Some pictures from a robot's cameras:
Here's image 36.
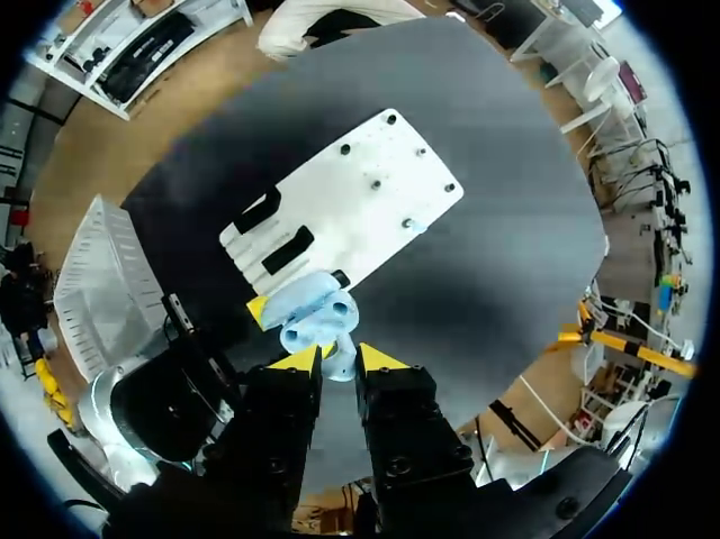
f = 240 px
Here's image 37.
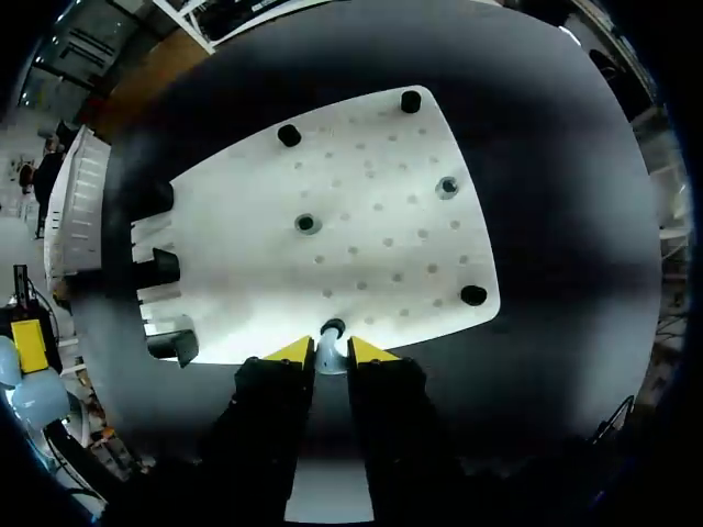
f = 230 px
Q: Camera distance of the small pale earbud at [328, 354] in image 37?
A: 3.6 inches
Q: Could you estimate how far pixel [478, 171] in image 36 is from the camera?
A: 11.6 inches
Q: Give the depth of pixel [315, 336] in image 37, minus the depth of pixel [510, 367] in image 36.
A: -6.9 inches
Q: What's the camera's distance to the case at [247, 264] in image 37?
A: 5.6 inches
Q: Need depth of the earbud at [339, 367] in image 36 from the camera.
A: 4.1 inches
